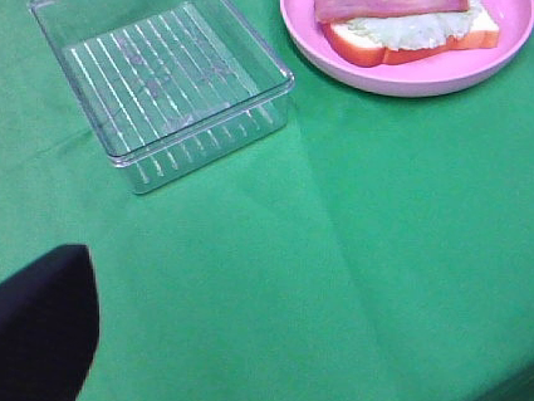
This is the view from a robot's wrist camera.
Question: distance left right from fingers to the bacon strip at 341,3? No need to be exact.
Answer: right by 19 millimetres

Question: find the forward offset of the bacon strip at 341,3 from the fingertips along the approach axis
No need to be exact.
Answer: 407 millimetres

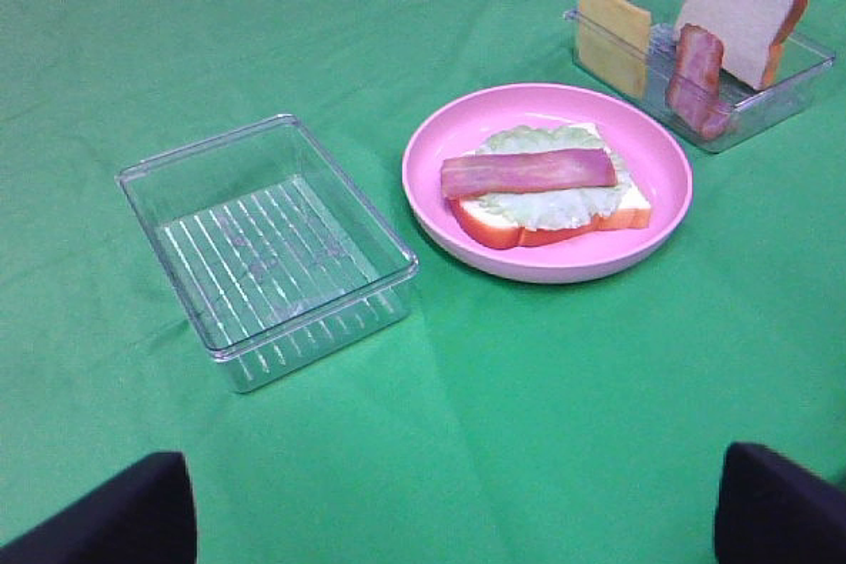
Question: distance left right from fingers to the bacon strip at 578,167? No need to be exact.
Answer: right by 97 millimetres

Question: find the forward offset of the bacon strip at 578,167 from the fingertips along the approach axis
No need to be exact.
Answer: 412 millimetres

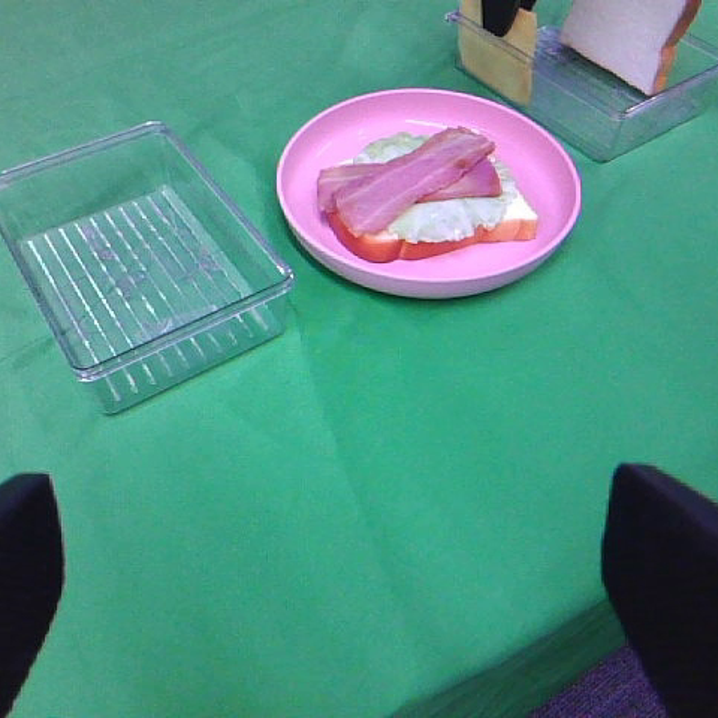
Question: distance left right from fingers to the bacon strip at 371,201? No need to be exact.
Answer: right by 33 millimetres

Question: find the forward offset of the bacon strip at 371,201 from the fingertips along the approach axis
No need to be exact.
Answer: 388 millimetres

